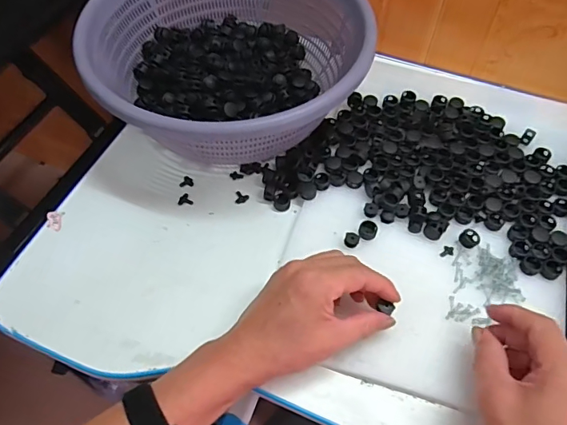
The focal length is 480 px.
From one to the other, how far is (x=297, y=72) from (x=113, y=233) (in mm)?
279

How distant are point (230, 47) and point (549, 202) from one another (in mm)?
384

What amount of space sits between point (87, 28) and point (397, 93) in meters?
0.338

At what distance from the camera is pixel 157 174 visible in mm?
506

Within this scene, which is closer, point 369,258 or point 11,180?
point 369,258

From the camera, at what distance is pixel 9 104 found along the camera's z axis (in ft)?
1.945

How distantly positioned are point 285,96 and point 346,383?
311mm

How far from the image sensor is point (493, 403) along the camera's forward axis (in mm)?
322

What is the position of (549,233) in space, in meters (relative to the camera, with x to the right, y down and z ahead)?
(0.250, 0.020, 0.451)

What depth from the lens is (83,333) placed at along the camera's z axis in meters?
0.426

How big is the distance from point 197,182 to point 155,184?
0.043 metres

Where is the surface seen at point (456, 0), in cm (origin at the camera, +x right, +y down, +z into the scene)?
(18.9, -23.3, 52.8)

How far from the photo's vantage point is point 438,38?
22.72 inches

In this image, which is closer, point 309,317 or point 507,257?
point 309,317

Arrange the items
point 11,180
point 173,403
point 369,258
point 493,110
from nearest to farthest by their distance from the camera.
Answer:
point 173,403
point 369,258
point 493,110
point 11,180

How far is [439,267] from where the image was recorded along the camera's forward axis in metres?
0.440

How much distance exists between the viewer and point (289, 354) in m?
0.355

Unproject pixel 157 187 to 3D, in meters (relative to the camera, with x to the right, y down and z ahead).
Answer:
(-0.132, -0.026, 0.498)

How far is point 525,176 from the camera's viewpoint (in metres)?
0.489

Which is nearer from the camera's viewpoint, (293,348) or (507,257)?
(293,348)

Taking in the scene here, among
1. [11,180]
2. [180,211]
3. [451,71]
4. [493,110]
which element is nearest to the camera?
[180,211]

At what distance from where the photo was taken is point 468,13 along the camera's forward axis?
0.535 meters

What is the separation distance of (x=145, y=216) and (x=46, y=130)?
3.288 ft
